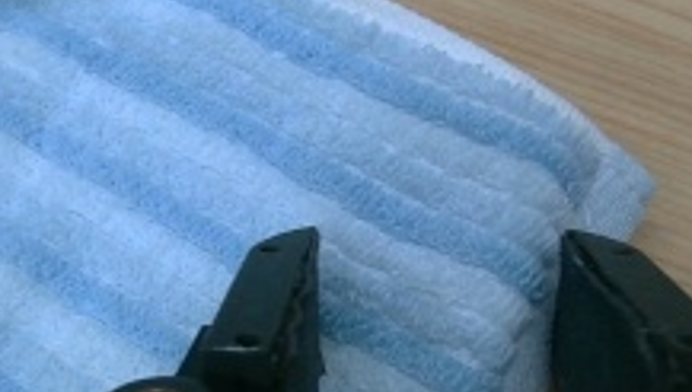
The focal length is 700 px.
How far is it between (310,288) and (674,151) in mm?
84

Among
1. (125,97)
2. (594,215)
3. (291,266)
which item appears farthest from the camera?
(125,97)

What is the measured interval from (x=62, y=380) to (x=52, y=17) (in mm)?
74

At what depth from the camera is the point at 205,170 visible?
115mm

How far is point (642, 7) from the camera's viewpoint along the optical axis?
0.150m

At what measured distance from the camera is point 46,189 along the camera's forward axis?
11.6 cm

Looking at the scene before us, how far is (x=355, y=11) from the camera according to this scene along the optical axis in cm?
12.1

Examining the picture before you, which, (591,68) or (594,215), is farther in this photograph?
(591,68)

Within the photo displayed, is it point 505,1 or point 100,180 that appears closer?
point 100,180

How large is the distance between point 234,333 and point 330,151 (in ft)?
0.162

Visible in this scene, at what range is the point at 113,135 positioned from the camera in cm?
12.1

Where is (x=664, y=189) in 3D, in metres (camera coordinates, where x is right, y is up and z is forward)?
(0.059, 0.001, 0.126)

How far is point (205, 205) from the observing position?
112 millimetres

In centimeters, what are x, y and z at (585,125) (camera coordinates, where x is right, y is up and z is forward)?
(3.8, 1.1, 10.8)

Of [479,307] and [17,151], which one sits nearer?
[479,307]

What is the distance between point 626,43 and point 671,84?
0.014m

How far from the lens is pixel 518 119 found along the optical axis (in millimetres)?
107

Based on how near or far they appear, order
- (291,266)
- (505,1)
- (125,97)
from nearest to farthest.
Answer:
(291,266), (125,97), (505,1)

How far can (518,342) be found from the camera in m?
0.093

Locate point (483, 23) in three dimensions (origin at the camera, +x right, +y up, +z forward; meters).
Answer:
(0.030, 0.037, 0.151)

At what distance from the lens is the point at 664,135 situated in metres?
0.132

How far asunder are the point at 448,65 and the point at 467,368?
4.9cm

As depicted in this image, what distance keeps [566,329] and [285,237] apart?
37mm
